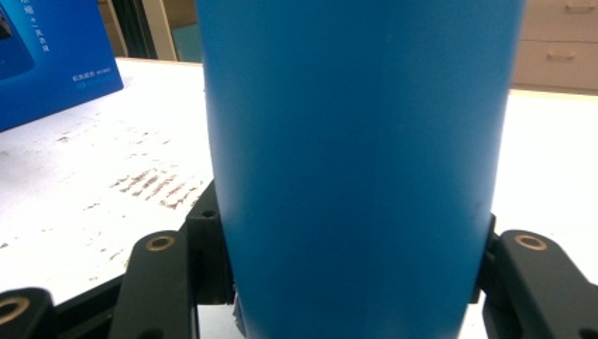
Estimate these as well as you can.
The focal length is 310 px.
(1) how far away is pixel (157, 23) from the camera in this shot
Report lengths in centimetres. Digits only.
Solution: 251.1
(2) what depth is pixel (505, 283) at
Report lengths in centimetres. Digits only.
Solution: 6.5
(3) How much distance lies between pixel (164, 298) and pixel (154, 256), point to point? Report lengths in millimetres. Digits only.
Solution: 14
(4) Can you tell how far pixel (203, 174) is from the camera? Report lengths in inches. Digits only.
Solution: 9.6
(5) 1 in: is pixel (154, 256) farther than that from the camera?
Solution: Yes.
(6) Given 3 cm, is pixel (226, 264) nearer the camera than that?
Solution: No.
